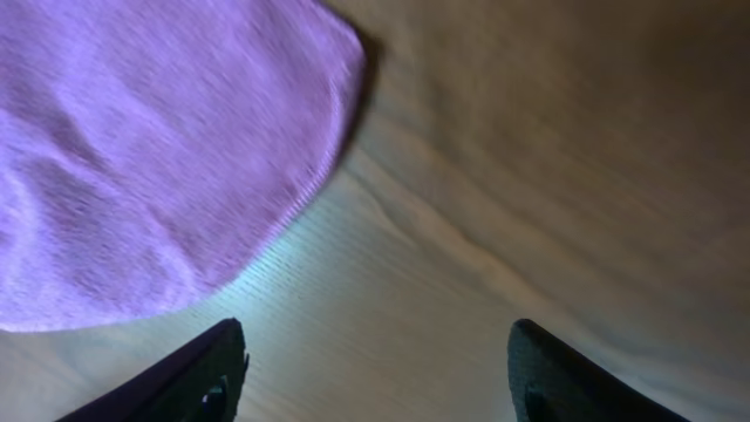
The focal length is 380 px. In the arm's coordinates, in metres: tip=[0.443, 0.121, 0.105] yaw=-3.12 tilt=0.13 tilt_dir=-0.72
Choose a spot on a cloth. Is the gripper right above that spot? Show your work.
Cloth: at (154, 154)
Where the gripper would land: (392, 202)
Error right in the image ≈ -0.132 m
Error up in the image ≈ 0.022 m
Image right, in the arm's axes = (cos(yaw), sin(yaw)) = (cos(-3.12), sin(-3.12)) = (-1.000, -0.022)
Image up, in the arm's axes = (-sin(yaw), cos(yaw)) = (0.022, -1.000)
Move = error right × image right + error up × image up = -0.132 × (-1.000, -0.022) + 0.022 × (0.022, -1.000) = (0.132, -0.019) m
New position = tip + move = (0.443, 0.121) + (0.132, -0.019) = (0.575, 0.102) m
Distance to move = √(0.132² + (-0.019)²) = 0.133 m
Lined up (within 0.02 m)? 0.133 ≥ 0.02, so no
